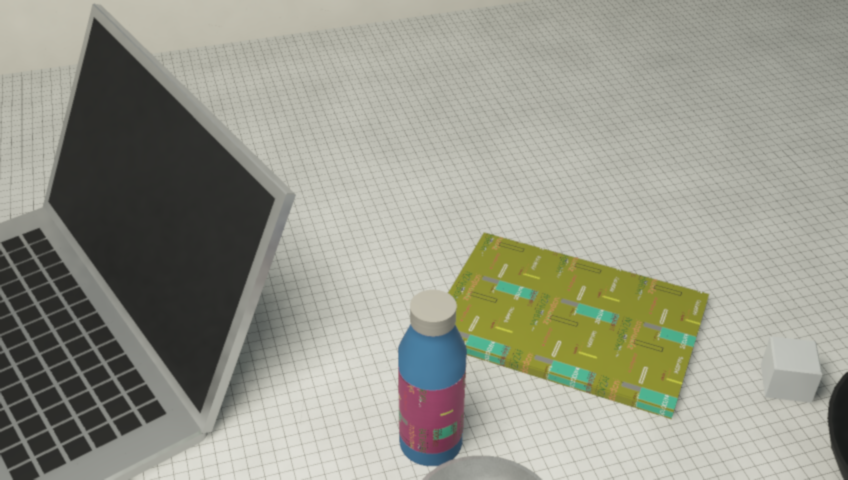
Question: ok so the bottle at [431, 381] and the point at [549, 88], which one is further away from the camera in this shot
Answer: point at [549, 88]

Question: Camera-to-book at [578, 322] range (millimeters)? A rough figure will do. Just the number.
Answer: 814

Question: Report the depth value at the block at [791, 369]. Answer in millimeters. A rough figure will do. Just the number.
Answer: 744

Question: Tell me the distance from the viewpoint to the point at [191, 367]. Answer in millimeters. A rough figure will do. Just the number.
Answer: 733

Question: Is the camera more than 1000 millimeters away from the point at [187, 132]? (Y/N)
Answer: N.

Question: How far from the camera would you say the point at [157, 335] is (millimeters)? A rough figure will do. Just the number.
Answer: 769

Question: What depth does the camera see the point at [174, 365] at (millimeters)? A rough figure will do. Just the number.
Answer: 751

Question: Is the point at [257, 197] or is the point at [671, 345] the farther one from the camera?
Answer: point at [671, 345]

